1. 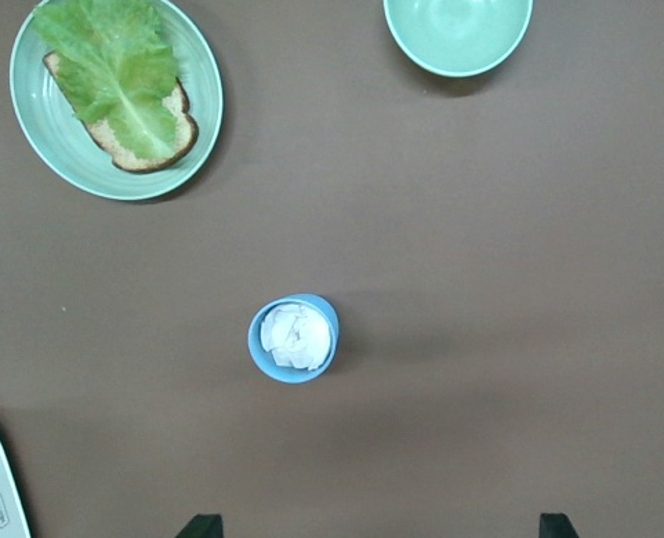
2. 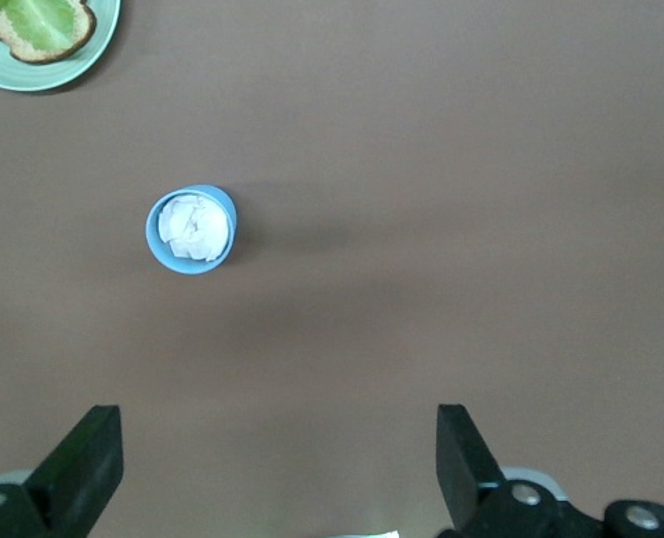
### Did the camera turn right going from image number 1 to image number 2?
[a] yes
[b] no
a

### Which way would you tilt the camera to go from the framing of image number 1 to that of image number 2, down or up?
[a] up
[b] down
b

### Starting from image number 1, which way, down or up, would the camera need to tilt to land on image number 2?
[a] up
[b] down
b

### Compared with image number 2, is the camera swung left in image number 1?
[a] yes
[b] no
a

